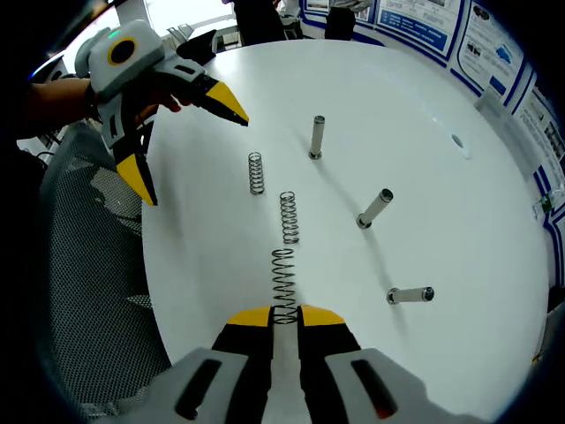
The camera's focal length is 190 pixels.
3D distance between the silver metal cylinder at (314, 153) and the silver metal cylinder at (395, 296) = 18 cm
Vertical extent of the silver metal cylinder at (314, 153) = 6 cm
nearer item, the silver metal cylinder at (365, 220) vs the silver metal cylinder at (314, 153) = the silver metal cylinder at (365, 220)
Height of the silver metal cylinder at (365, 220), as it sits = 6 cm
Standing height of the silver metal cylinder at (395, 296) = 6 cm
